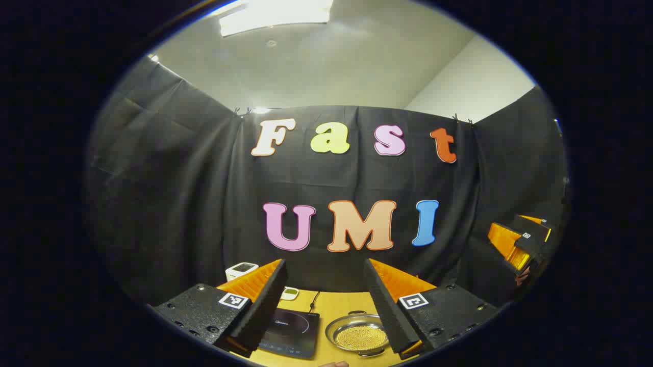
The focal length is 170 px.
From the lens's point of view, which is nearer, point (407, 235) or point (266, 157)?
point (407, 235)

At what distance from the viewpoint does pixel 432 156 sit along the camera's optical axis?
0.788 metres

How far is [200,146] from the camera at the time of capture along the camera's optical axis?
2.475 ft

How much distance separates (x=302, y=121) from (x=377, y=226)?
84.4 centimetres

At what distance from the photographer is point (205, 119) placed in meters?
0.780

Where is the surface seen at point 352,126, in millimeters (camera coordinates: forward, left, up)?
(883, -149, 406)

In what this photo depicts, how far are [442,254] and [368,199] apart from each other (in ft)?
2.045

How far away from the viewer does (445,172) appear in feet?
2.531

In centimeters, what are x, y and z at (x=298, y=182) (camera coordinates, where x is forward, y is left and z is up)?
(86.0, 15.5, 3.1)

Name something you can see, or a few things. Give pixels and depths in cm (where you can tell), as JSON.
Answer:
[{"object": "dark induction cooktop", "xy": [290, 331]}, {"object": "pot", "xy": [358, 334]}, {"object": "small loop handle", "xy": [356, 312]}, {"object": "table", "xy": [336, 305], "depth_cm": 61.2}]

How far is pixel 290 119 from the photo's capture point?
3.157 feet

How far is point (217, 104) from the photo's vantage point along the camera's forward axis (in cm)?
85.4

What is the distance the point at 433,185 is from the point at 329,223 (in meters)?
0.623

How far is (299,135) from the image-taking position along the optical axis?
933 millimetres

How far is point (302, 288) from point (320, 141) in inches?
37.83

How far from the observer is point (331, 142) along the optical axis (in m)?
0.886
